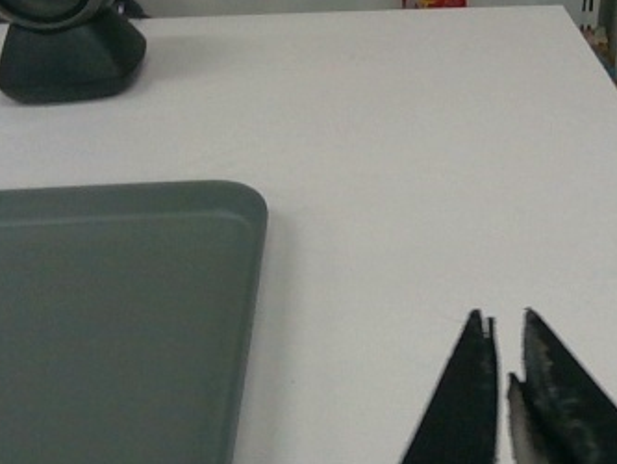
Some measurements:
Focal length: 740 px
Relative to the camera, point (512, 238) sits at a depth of 388 millimetres.
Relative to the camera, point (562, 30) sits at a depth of 615 millimetres.
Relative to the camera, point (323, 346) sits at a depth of 339 millimetres.
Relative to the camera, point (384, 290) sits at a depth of 365 millimetres.
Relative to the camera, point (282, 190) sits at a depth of 448 millimetres.
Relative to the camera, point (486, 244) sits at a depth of 387 millimetres.
